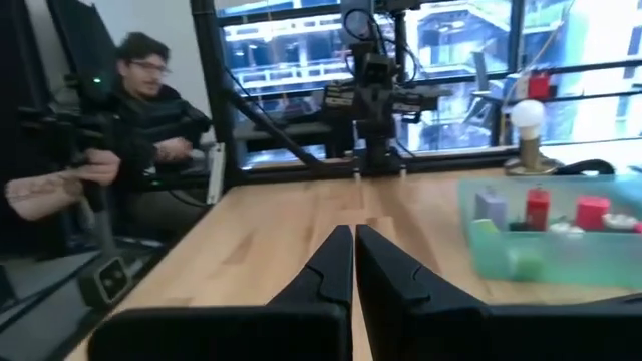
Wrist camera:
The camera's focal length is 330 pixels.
Need the farther of the surface at <556, 295> and the surface at <625, 50> from the camera.
The surface at <625, 50>

Taking depth into account, what's the distance between the surface at <537, 280> and the surface at <424, 36>?
Approx. 204.3 cm

Where along the depth axis is the surface at <424, 36>, counting from the camera?
Approx. 208.3 cm

What's the range from the camera to the surface at <387, 292>?
Approx. 6.9 cm

Is the surface at <537, 280> out past 27 cm from the camera? (Y/N)
Y

what is distance of the surface at <98, 289> to the camera
Approx. 38.3 cm

